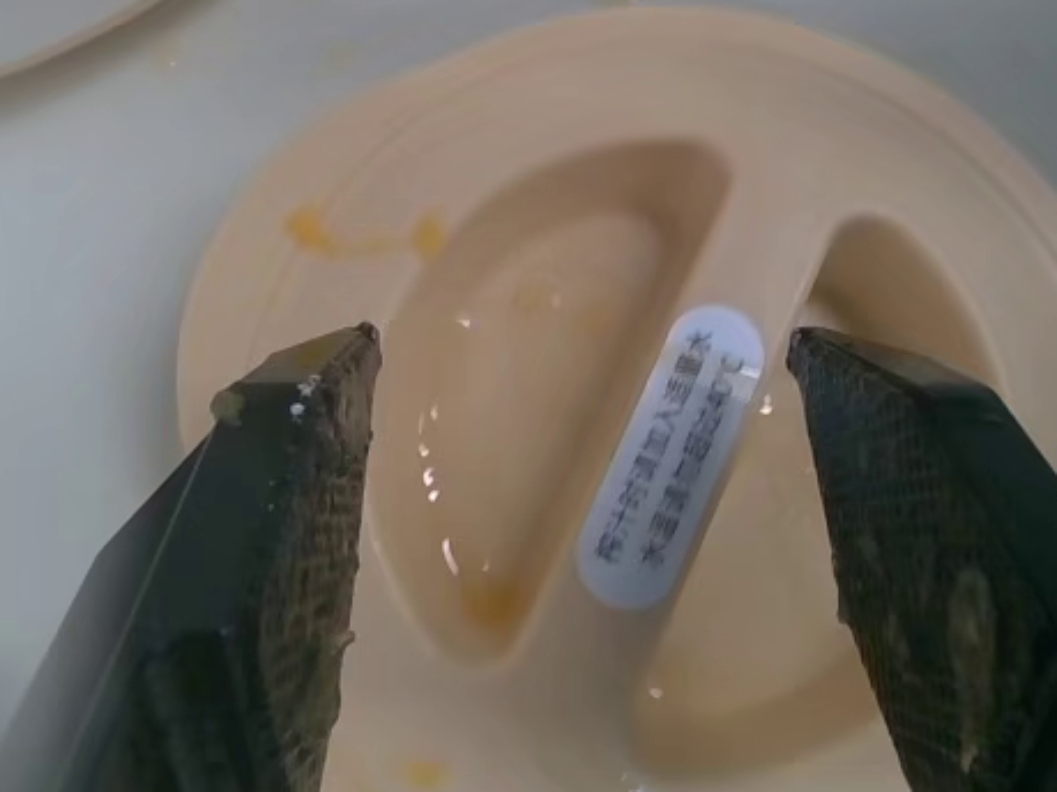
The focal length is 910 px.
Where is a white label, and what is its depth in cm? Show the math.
Position in the image: (680, 433)
Edge pixels: (609, 603), (734, 311)
Span in the image = sqrt((734 - 609)**2 + (603 - 311)**2) = 318 px
True span ~ 4.0 cm
Distance from the camera = focal length * true span / span in the image = 910 * 4.0 / 318 = 11.4 cm
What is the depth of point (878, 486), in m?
0.082
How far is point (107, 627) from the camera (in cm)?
6.0
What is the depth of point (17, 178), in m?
0.159
